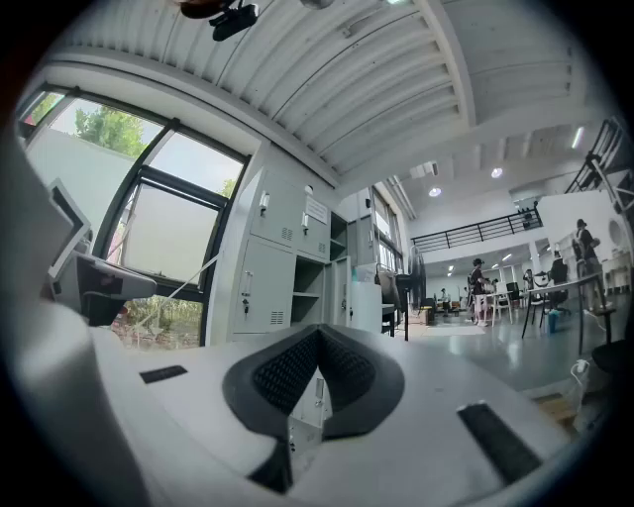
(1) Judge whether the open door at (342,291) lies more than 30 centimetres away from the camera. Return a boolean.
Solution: True
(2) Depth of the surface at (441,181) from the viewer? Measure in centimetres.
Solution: 425.6 centimetres, roughly.
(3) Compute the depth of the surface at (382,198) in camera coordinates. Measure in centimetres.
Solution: Around 555.4 centimetres.
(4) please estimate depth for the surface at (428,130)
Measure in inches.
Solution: About 47.6 inches from the camera.
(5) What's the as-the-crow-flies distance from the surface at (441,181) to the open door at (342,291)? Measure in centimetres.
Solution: Best guess: 621.9 centimetres.
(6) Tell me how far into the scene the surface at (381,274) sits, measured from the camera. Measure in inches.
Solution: Close to 100.3 inches.
